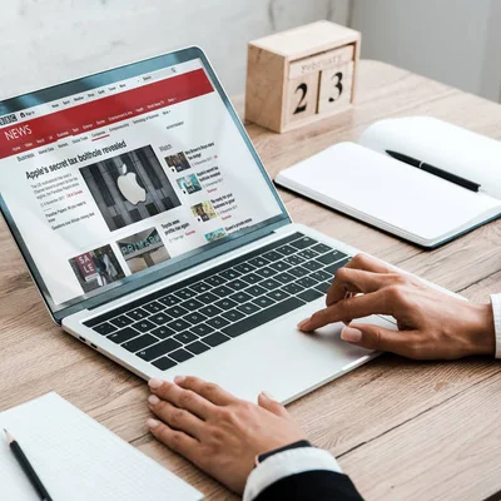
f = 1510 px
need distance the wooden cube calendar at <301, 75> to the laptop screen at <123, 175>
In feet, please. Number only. 1.2
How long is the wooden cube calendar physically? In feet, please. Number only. 0.5
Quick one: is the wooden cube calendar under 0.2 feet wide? no
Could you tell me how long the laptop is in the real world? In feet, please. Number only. 1.3
